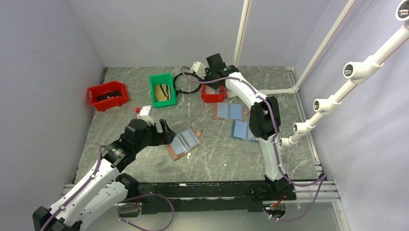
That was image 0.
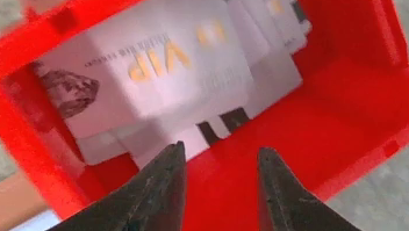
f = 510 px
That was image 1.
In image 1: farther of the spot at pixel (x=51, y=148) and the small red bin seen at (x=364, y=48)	the small red bin seen at (x=364, y=48)
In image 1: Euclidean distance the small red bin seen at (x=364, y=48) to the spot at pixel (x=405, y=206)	0.15 metres
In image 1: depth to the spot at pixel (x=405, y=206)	0.34 metres
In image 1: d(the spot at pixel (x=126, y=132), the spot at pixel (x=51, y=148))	0.08 metres
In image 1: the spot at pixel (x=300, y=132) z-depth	0.24 metres
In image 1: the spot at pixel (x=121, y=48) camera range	0.23 metres
